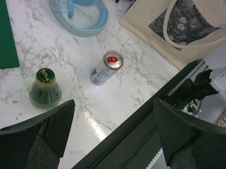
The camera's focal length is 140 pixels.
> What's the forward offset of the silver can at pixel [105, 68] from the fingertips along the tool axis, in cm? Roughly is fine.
17 centimetres
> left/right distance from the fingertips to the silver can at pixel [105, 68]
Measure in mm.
left: 20 millimetres
